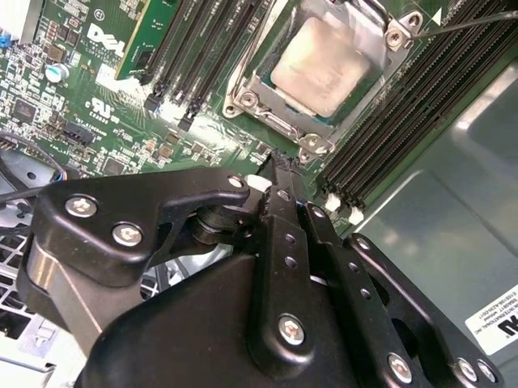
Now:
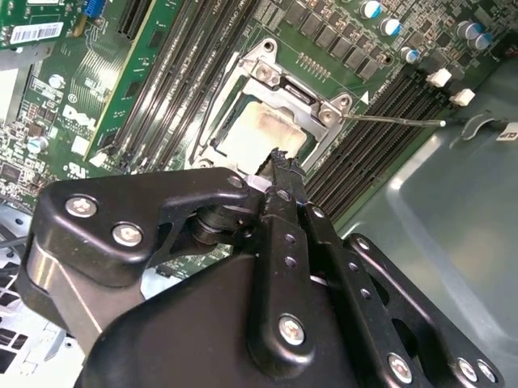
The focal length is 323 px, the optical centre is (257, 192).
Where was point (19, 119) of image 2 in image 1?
[37, 41]
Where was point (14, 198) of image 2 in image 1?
[28, 142]
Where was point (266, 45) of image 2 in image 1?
out of view
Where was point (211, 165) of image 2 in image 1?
[257, 99]
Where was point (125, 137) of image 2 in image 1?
[158, 64]
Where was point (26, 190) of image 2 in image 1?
[41, 132]
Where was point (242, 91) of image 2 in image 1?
[299, 6]
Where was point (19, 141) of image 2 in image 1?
[35, 71]
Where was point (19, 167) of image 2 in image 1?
[34, 104]
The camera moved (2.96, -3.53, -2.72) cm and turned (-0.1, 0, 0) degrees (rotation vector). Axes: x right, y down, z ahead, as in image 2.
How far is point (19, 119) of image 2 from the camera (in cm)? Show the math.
Same point in image 1: (37, 41)
Lens distortion: small
Without the rotation = (37, 41) rotated by (0.1, 0, 0) degrees = (37, 40)
Shift in y = 40 - 119 = -79 px
Pixels from centre = 40 - 192 = -152 px
Depth = (focal length * move down - pixels from centre * move ahead) / shift = (323 * (-3.53) - (-152) * (-2.72)) / (-79) = (-1140.19 - 413.44) / (-79) = -1553.63 / (-79) = 19.7 cm
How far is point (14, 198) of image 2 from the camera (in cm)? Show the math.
Same point in image 1: (28, 142)
Lens distortion: small
Without the rotation = (28, 142) rotated by (0.1, 0, 0) degrees = (28, 141)
Shift in y = 141 - 198 = -57 px
Pixels from centre = 141 - 192 = -51 px
Depth = (focal length * move down - pixels from centre * move ahead) / shift = (323 * (-3.53) - (-51) * (-2.72)) / (-57) = (-1140.19 - 138.72) / (-57) = -1278.91 / (-57) = 22.4 cm
